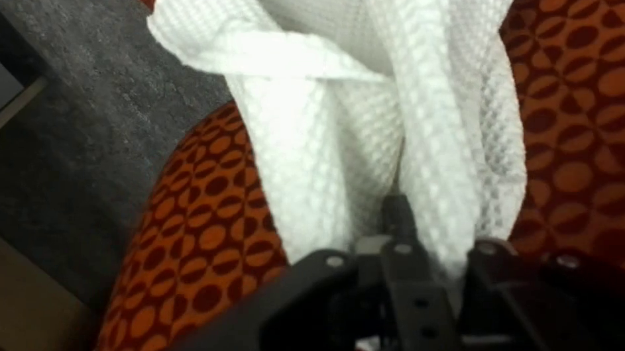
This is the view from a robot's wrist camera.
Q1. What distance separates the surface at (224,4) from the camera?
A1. 17.6 centimetres, roughly.

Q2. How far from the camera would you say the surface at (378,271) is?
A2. Approximately 12.4 centimetres.

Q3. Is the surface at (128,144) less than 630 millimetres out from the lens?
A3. No.

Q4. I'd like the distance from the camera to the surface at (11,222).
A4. 133.3 centimetres from the camera.

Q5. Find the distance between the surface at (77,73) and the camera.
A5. Close to 104.7 centimetres.

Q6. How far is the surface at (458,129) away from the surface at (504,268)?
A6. Around 4.6 centimetres, point to point.

